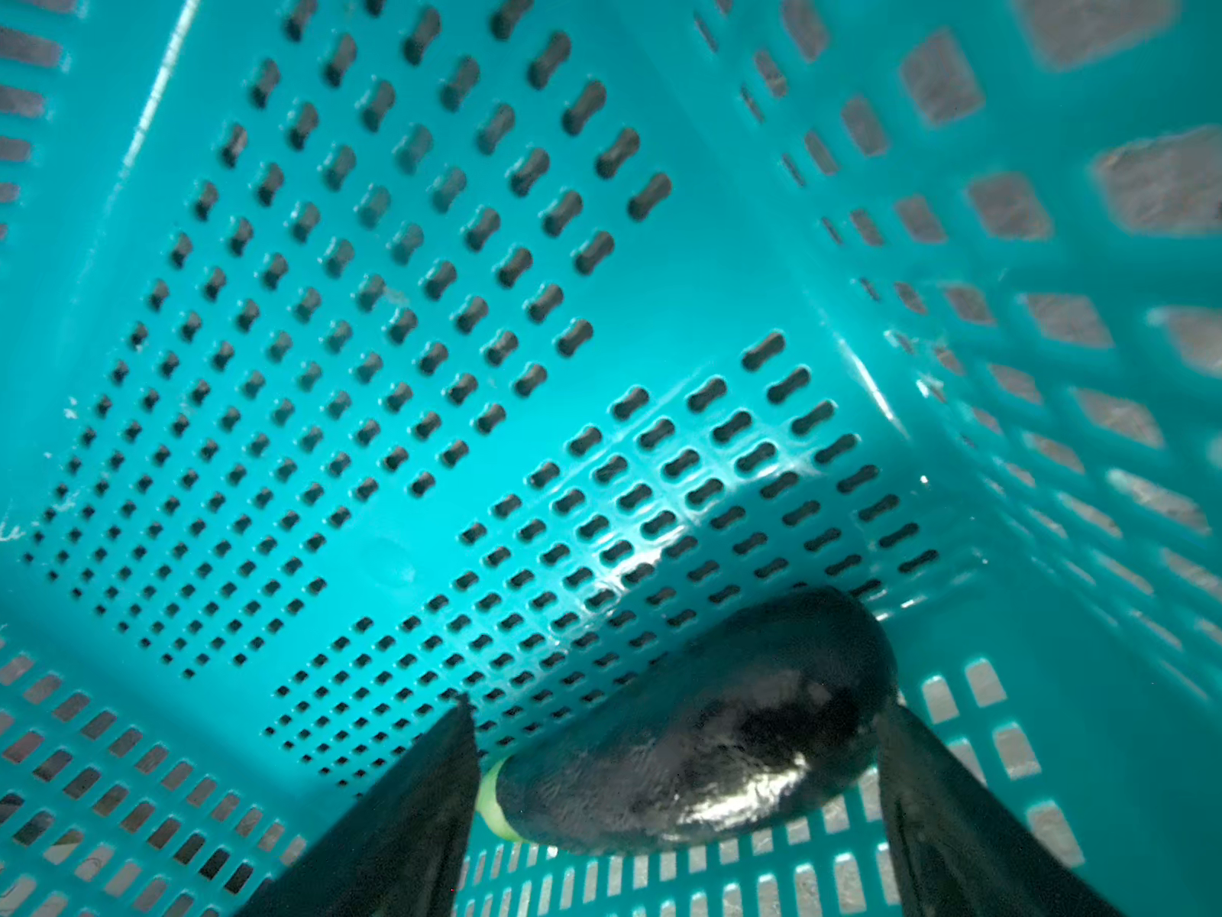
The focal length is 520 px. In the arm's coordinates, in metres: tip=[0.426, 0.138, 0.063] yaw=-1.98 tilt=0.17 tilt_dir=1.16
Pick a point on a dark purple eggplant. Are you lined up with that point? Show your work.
Dark purple eggplant: pixel (697, 738)
Where the gripper would land: (700, 560)
Offset right in the picture ≈ 0.003 m
Offset up in the picture ≈ -0.018 m
Picture right, in the arm's axes = (cos(yaw), sin(yaw)) = (cos(-1.98), sin(-1.98)) = (-0.398, -0.917)
Picture up, in the arm's axes = (-sin(yaw), cos(yaw)) = (0.917, -0.398)
Move = offset right × picture right + offset up × picture up = 0.003 × (-0.398, -0.917) + (-0.018) × (0.917, -0.398) = (-0.018, 0.004) m
Target = tip + move = (0.426, 0.138) + (-0.018, 0.004) = (0.408, 0.142) m
Distance to move = √((-0.018)² + 0.004²) = 0.018 m
Lined up (within 0.02 m)? 0.018 < 0.02, so yes
